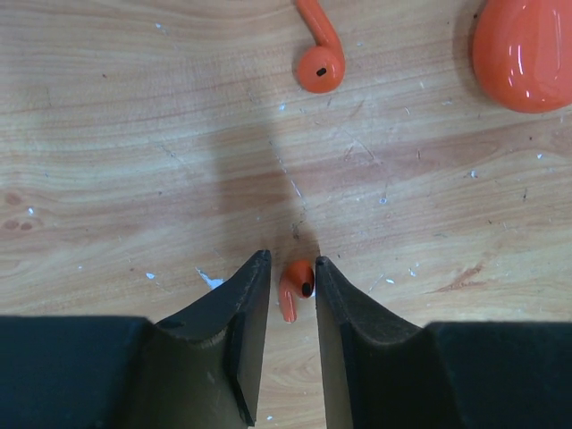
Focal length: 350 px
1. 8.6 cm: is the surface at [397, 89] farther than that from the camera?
Yep.
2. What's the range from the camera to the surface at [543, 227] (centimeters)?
15.9
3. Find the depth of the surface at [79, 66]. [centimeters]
11.8
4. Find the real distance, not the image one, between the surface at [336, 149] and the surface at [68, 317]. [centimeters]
11.6
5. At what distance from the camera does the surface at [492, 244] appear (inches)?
6.3
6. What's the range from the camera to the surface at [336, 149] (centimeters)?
13.7
